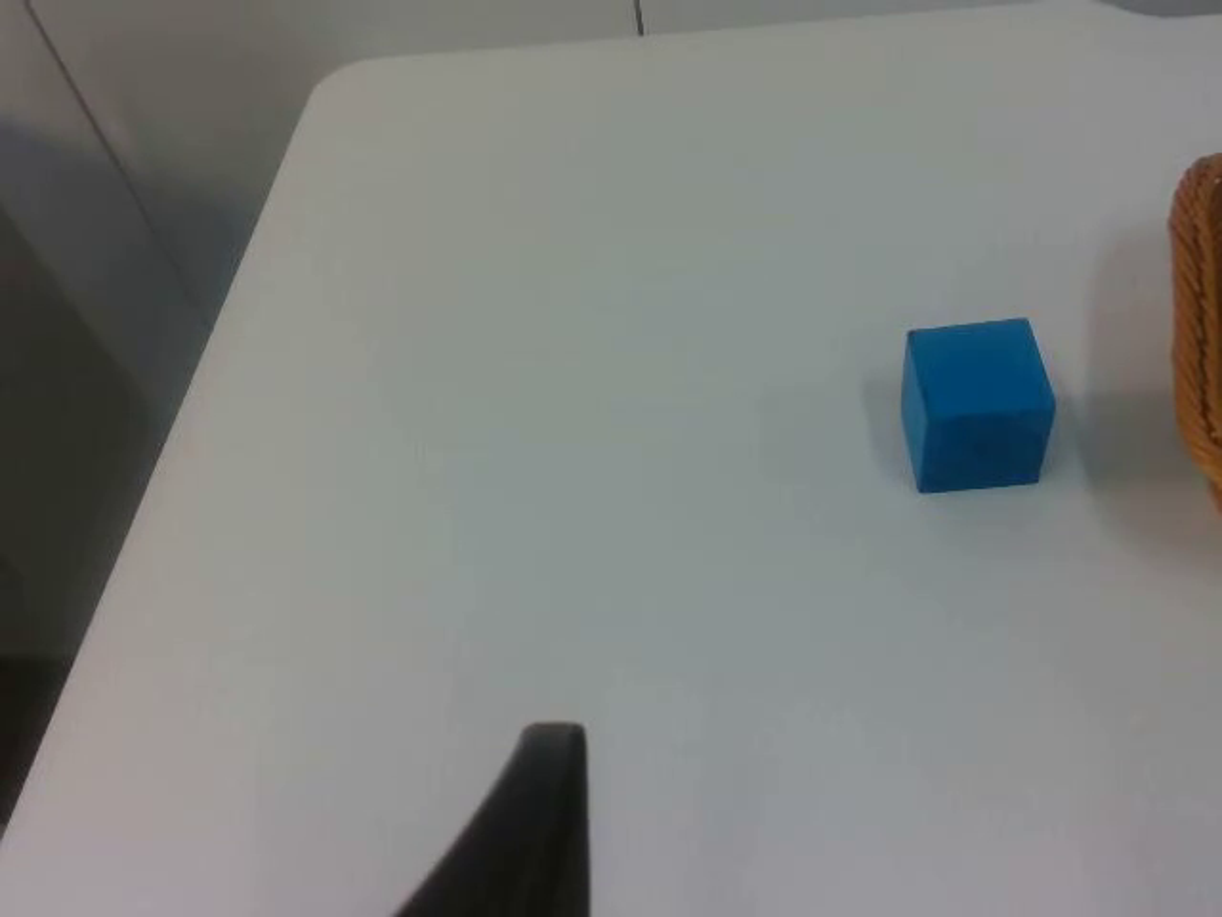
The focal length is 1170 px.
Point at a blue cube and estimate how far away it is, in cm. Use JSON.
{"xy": [978, 405], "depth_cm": 45.6}
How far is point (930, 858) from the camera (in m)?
0.40
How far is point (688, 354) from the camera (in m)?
0.56
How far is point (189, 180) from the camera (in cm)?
86.4
